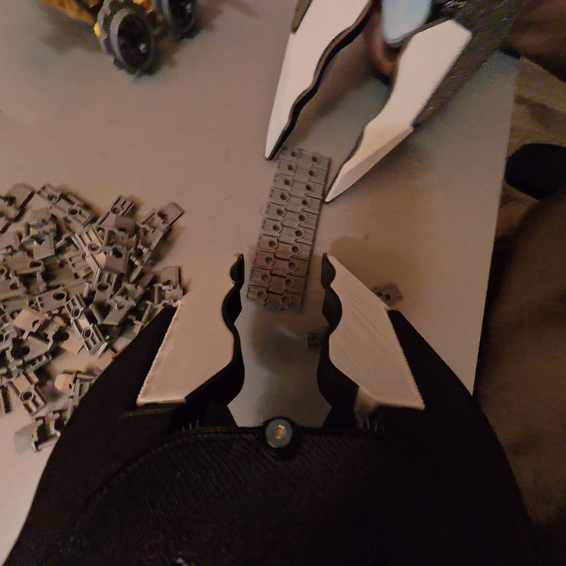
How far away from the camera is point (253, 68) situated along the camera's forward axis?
19.5cm

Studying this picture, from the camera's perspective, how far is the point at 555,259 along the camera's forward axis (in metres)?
0.171

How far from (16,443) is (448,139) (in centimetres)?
36.6

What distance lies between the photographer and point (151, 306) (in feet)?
0.490

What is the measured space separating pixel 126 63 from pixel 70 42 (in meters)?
0.065

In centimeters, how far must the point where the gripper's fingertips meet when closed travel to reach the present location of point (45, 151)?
18.4

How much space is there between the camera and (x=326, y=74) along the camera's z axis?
0.200 meters

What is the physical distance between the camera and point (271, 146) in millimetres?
165

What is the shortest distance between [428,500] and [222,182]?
18.9 cm

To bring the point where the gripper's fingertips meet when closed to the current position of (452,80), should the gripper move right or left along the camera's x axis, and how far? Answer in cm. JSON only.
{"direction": "right", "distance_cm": 8.8}

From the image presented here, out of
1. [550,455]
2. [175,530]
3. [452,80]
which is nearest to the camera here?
[175,530]

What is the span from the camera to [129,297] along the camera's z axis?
0.136m

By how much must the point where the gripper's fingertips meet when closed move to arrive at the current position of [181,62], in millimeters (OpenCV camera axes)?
(-81, -161, 36)

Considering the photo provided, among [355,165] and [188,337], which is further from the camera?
[355,165]

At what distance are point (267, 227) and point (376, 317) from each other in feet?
0.356

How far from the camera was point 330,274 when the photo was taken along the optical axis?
118 mm

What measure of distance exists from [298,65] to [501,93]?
21.4cm

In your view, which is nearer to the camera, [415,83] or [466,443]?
[466,443]

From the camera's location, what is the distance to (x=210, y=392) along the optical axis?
0.065 meters

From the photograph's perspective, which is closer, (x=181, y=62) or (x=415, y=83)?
(x=415, y=83)

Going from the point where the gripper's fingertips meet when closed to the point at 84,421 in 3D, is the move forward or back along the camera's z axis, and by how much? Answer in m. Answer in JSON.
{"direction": "back", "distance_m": 0.095}

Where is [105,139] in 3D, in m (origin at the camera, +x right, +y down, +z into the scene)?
(-0.128, -0.104, 0.172)

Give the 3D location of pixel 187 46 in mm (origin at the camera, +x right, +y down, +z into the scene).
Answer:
(-77, -192, 192)

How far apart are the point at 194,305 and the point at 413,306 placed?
0.502 feet

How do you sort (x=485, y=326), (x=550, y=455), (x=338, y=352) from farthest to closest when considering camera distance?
(x=485, y=326), (x=550, y=455), (x=338, y=352)

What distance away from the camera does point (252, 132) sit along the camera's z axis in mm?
185

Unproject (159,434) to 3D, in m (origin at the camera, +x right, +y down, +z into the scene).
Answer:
(-0.029, 0.035, 0.055)
